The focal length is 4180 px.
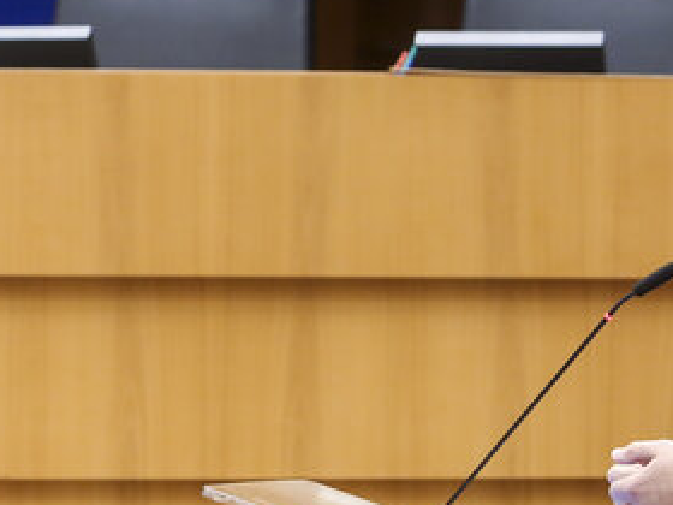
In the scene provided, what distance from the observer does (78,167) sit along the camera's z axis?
5.77m

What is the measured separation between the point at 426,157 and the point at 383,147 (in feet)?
0.20

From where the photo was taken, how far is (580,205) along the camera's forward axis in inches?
227

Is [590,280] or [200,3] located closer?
[590,280]

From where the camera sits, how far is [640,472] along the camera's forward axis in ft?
10.9

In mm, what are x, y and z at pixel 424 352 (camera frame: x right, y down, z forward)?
(120, 137, 5739)

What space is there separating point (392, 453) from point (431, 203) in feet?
1.14

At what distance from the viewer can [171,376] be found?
5.73 m

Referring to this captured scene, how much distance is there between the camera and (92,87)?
580cm

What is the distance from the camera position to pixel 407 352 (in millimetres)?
5743

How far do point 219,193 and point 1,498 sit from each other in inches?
20.3

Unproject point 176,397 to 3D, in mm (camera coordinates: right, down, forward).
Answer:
(-219, 199, 5728)

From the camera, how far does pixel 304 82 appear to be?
5799 mm

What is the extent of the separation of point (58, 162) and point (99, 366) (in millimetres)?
290

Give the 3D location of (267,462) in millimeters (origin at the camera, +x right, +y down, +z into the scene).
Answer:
(-94, 287, 5719)

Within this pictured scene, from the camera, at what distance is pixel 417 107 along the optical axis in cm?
580

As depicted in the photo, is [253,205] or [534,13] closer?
[253,205]

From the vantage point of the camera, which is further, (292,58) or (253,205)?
(292,58)

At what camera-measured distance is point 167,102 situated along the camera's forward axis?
5.80 m

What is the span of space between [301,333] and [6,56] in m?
0.82

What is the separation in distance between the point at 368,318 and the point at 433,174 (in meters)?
0.22
